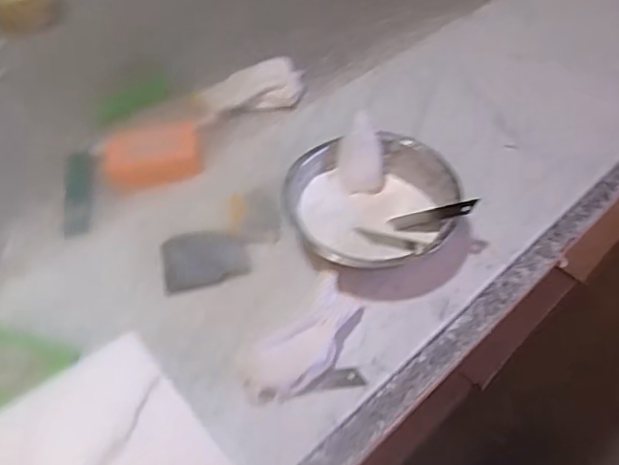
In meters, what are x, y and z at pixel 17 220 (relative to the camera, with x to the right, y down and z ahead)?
(-0.296, -0.012, 0.630)

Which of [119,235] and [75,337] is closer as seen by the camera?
[75,337]

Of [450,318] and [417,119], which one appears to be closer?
[450,318]

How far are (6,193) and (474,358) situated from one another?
35.11 inches

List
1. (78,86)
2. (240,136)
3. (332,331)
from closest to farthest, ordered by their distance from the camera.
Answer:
(332,331), (240,136), (78,86)

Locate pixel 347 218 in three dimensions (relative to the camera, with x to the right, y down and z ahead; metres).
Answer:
(0.037, -0.014, 0.564)

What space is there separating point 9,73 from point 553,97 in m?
0.675

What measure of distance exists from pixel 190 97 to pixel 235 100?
58 millimetres

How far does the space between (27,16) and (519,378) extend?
1050 millimetres

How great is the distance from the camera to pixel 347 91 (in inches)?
28.20

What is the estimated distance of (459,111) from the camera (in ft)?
2.270

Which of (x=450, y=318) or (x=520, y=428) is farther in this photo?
(x=520, y=428)

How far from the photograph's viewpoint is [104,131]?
69.4cm

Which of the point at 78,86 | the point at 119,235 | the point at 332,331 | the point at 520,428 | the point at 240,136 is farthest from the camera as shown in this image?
the point at 520,428

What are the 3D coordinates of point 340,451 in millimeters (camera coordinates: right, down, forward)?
(25, 173, 468)

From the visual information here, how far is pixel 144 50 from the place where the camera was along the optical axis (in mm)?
778

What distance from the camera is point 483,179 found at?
638mm

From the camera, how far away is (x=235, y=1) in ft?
2.804

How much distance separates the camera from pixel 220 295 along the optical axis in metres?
0.551

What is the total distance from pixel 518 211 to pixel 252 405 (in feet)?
1.085

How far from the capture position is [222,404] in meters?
0.479

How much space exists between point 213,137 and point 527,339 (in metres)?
0.830

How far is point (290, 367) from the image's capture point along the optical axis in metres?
0.478
